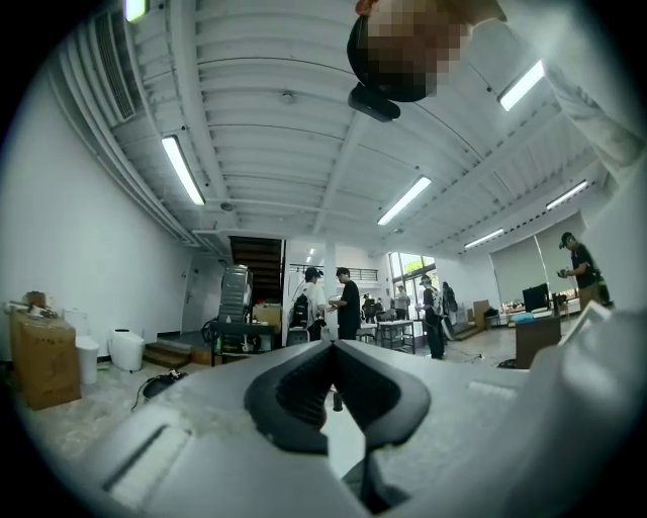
farther item, pixel (350, 149) vs pixel (235, 274) = pixel (235, 274)
depth reading for pixel (434, 159) (metres) = 1.6
depth to pixel (334, 233) (metres) = 3.4
measured depth of pixel (194, 333) (metres) = 3.0
dist pixel (380, 344) to pixel (235, 274) (metres) = 3.6
